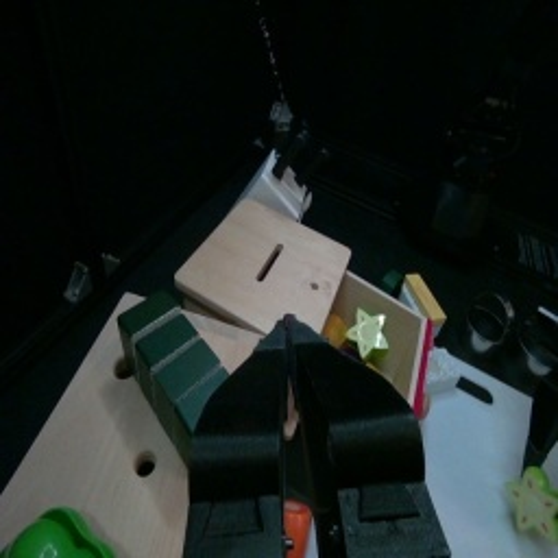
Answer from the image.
Q1. how far away is point (369,345) from the camera in this shot
Tell me briefly.
A1. The z-distance from the camera to point (369,345) is 41.6 cm.

